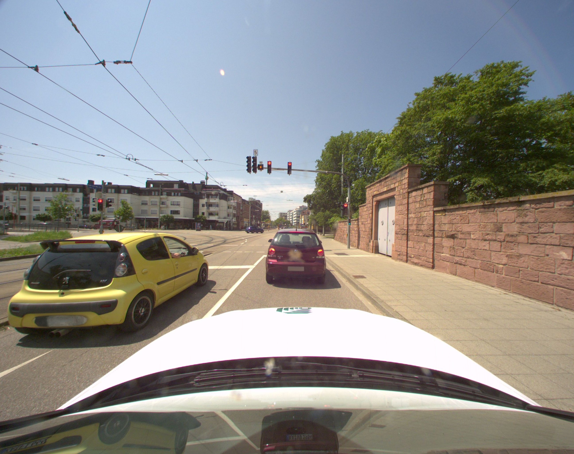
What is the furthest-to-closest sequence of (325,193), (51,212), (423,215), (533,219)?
(51,212) > (325,193) > (423,215) > (533,219)

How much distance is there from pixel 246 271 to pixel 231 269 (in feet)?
1.94

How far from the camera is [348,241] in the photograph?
49.6 ft

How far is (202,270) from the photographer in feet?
18.3

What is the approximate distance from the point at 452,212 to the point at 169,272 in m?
7.32

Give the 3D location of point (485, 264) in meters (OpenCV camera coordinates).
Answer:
(4.61, 0.90, 5.10)

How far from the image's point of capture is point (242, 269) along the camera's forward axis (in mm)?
7537

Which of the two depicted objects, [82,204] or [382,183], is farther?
[82,204]

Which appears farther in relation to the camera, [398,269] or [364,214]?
[364,214]

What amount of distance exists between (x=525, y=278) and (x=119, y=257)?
7198 mm

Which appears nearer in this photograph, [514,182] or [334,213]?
[514,182]

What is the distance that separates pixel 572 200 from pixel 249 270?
7365 mm

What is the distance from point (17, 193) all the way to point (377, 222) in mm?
97574

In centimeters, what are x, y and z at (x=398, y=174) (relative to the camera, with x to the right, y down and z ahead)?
(461, -218, 921)

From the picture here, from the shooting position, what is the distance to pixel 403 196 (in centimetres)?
879

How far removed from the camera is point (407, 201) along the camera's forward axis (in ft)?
27.9

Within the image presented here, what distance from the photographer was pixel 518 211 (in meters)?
4.37

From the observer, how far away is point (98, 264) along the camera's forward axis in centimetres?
302

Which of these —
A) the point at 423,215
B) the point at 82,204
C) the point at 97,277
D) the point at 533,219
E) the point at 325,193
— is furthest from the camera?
the point at 82,204

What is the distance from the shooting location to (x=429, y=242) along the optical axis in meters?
7.13

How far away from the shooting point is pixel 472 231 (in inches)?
216

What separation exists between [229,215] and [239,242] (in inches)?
2324

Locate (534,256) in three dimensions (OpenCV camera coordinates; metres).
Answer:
(4.61, 0.58, 4.06)
